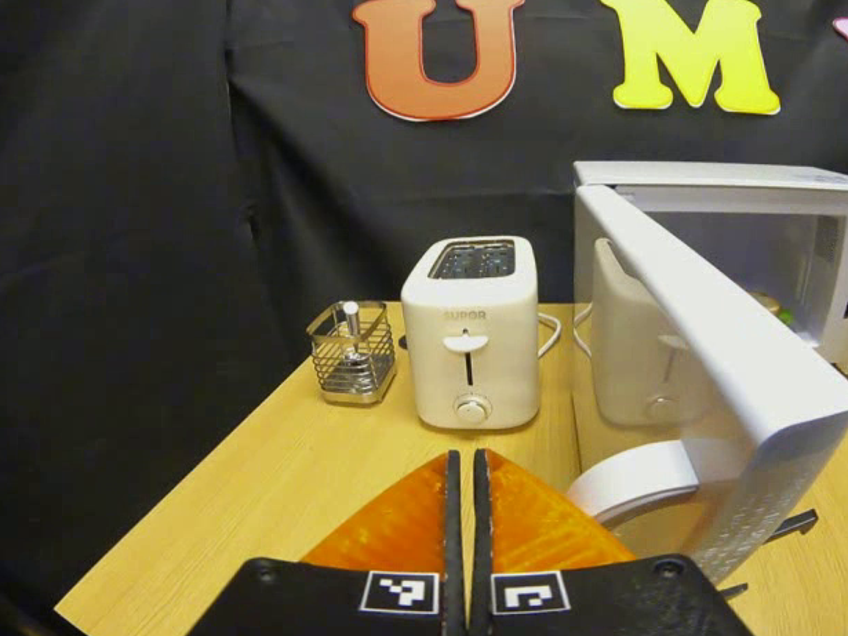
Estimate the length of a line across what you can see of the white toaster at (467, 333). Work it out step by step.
Physical span ~ 11.3 cm
Opposite edges: (407, 335), (537, 331)
Span in the image = sqrt((537 - 407)**2 + (335 - 331)**2) = 130 px
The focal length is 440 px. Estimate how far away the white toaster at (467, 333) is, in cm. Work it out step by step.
Depth = focal length * physical span / span in the image = 440 * 11.3 / 130 = 38.2 cm
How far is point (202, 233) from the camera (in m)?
0.670
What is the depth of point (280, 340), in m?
0.833
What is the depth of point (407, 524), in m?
0.095
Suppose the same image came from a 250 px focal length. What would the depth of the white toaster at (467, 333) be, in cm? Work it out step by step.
Depth = focal length * physical span / span in the image = 250 * 11.3 / 130 = 21.7 cm
